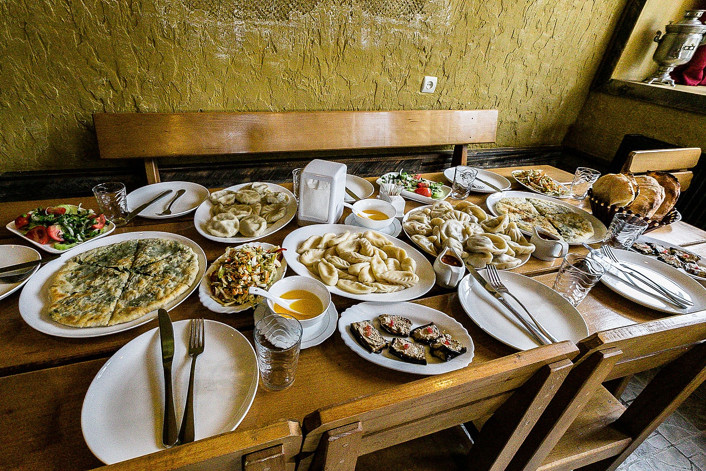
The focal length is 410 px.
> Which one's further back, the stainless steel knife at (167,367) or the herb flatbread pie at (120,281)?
the herb flatbread pie
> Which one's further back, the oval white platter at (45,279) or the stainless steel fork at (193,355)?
the oval white platter
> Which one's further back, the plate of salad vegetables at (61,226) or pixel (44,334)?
the plate of salad vegetables at (61,226)
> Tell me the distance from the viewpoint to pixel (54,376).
56.2 cm
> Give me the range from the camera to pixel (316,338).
63.3 cm
